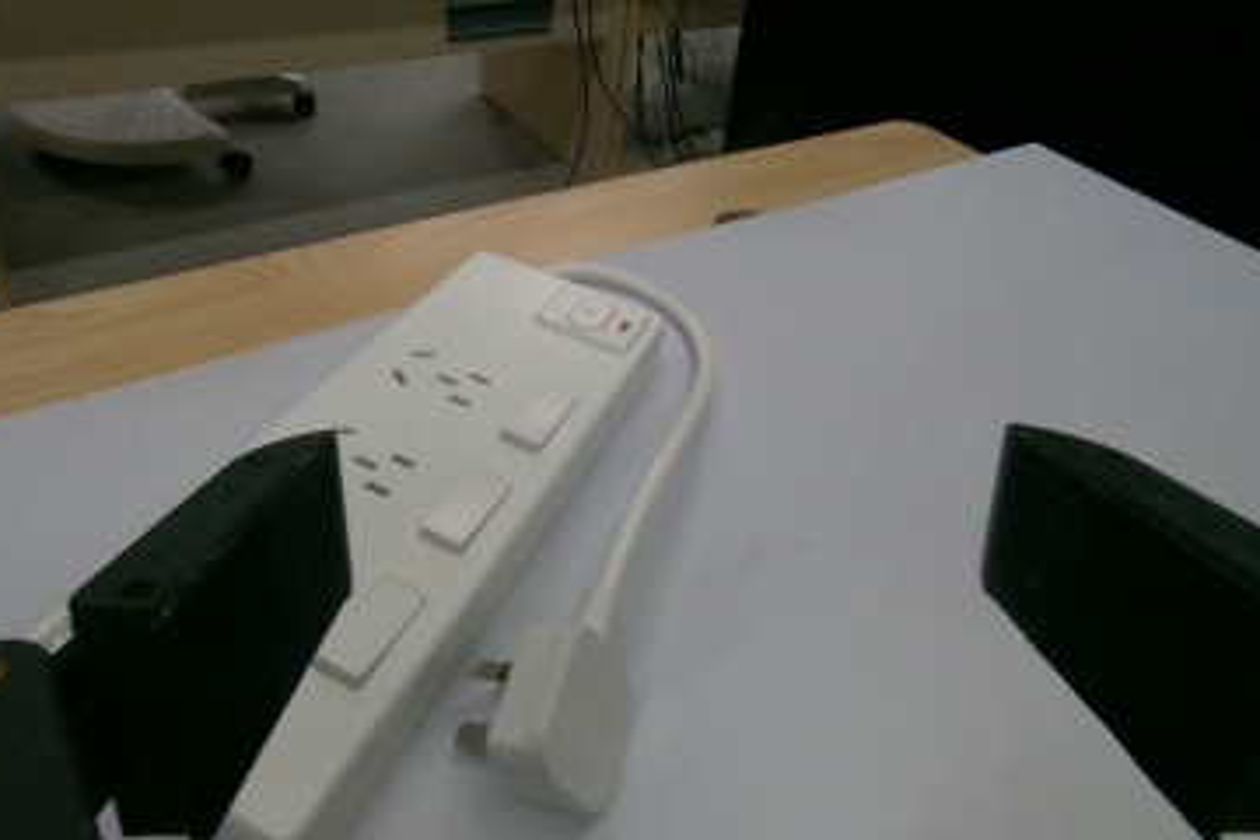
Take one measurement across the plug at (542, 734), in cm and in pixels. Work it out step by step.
Actual size ≈ 3.8 cm
Endpoints: (526, 796), (571, 627)
Apparent size = sqrt((571 - 526)^2 + (796 - 627)^2) = 175 px
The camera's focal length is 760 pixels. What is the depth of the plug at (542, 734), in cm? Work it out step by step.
Distance = focal length * actual size / apparent size = 760 * 3.8 / 175 = 16.5 cm
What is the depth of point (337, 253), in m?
0.381
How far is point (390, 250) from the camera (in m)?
0.388
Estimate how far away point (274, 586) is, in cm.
8.0
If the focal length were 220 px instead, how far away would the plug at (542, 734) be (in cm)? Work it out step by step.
Distance = focal length * actual size / apparent size = 220 * 3.8 / 175 = 4.8 cm
